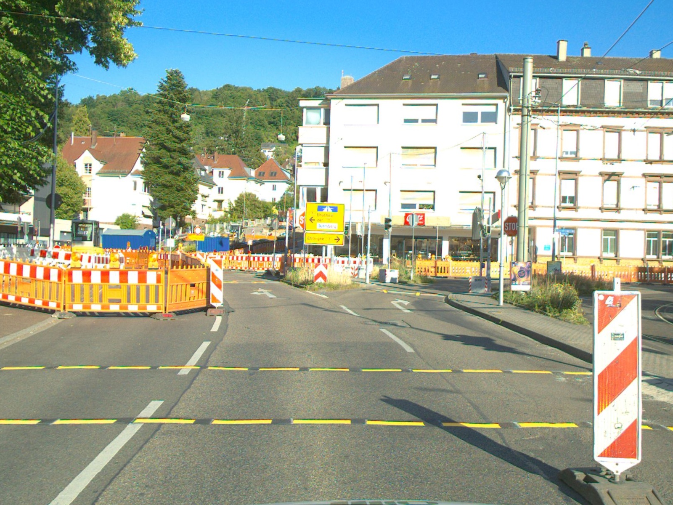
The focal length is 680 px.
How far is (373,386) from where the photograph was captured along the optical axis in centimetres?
786

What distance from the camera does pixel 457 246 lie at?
173ft

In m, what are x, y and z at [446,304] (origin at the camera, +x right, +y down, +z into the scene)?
(3.38, 1.52, 20.89)

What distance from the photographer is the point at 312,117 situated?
51166 millimetres

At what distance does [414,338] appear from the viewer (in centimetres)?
1223

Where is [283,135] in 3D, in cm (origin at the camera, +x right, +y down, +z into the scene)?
(-339, -714, 4367)

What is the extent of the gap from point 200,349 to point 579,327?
8.01m

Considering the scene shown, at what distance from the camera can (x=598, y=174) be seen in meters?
47.4

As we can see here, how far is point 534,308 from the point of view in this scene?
17.7m

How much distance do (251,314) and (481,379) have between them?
904 cm

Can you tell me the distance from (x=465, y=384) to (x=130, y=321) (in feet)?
28.9

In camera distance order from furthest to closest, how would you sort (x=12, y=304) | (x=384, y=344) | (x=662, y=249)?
1. (x=662, y=249)
2. (x=12, y=304)
3. (x=384, y=344)

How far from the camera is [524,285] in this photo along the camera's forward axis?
21.4 metres

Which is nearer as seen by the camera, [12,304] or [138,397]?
[138,397]

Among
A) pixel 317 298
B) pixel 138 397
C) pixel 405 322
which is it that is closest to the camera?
pixel 138 397

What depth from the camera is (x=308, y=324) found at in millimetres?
14175

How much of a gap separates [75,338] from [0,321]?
110 inches

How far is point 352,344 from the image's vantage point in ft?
36.6

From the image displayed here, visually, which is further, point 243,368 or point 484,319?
point 484,319

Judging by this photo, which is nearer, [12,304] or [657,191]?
[12,304]

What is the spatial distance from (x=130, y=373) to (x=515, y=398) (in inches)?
183

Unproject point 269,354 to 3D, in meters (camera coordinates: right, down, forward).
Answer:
(-0.99, 1.44, 10.10)

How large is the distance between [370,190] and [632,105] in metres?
19.2
